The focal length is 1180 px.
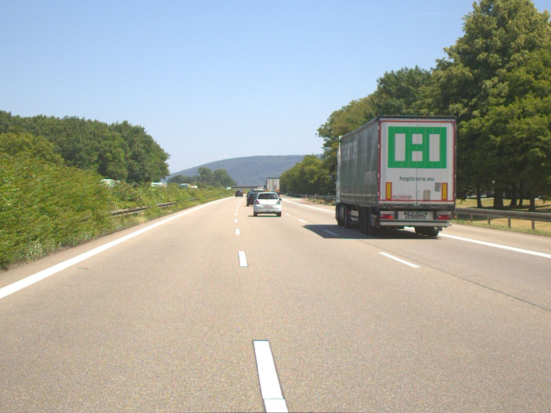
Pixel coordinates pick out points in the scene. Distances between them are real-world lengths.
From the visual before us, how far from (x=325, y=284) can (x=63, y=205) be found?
1166cm

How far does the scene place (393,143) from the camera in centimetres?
3685

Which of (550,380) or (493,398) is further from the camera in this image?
(550,380)

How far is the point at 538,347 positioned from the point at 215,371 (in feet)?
11.9

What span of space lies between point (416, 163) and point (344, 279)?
17524 millimetres

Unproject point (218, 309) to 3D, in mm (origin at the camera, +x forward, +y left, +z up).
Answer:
(15214, 735, -1322)

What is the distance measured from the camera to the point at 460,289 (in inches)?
725

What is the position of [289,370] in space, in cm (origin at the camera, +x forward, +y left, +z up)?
(1002, -12, -139)

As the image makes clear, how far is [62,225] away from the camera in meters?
28.8

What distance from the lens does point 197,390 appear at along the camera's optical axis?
8940mm

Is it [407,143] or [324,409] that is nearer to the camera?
[324,409]

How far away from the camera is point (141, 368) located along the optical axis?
33.3 ft

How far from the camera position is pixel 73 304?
15747mm

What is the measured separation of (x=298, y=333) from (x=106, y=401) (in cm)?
445

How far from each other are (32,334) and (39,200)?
1243 cm

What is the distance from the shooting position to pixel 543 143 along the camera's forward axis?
75757mm

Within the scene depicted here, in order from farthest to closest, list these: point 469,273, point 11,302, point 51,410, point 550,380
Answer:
point 469,273, point 11,302, point 550,380, point 51,410

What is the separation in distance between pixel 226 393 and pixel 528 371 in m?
2.84

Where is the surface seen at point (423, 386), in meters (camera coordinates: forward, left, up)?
(9.30, -1.17, -1.41)

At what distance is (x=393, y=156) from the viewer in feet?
121

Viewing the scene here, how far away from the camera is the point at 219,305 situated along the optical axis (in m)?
15.8

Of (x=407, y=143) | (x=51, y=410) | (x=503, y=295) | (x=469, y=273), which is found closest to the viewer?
(x=51, y=410)

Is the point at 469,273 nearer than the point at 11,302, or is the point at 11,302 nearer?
the point at 11,302
